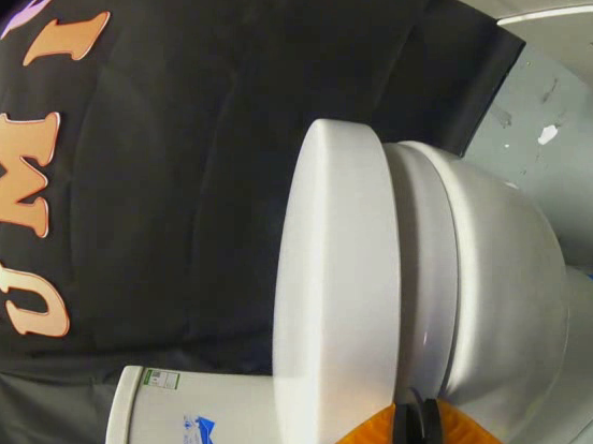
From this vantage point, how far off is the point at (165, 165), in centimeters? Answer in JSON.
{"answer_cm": 94.1}

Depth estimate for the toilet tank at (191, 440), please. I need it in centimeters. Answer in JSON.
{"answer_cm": 44.2}

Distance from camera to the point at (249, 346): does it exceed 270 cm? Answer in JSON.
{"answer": false}

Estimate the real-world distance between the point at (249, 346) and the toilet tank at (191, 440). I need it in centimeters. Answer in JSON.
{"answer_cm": 88.7}

